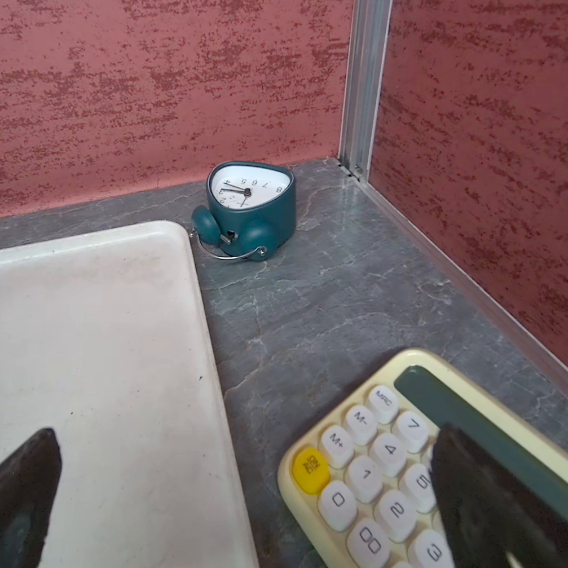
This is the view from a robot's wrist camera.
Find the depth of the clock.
330 mm
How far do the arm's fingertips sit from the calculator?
126 mm
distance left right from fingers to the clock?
8 mm to the right
